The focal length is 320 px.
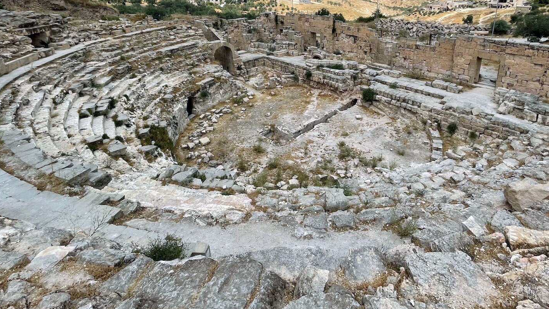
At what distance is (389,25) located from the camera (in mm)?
28312

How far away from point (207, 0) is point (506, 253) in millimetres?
59968

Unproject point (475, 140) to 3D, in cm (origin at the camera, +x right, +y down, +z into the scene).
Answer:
(763, -54, 1136)

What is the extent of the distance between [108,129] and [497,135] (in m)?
13.3

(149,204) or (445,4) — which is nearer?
(149,204)

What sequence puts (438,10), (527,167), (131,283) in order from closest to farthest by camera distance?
(131,283)
(527,167)
(438,10)

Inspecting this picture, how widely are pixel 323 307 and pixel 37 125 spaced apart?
9.19 m

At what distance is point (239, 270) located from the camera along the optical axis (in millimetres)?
4017

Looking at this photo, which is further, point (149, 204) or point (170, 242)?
point (149, 204)

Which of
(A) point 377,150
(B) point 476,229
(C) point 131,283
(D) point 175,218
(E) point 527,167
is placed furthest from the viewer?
(A) point 377,150

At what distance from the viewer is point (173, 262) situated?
4.21m

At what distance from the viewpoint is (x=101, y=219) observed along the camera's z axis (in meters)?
5.61

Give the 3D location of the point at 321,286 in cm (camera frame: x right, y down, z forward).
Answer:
(57, 155, 380)

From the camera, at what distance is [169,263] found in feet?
13.7

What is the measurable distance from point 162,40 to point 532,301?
19618 mm

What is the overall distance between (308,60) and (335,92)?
13.0 feet

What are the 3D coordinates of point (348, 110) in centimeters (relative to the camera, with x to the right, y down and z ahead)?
(362, -213, 1504)

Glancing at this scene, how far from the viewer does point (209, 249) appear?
16.2 ft

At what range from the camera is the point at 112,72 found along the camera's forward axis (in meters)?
14.1

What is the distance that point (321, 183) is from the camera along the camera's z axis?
30.7ft

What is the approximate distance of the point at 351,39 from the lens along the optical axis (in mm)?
20202

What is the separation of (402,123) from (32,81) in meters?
14.1

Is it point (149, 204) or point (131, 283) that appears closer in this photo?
point (131, 283)
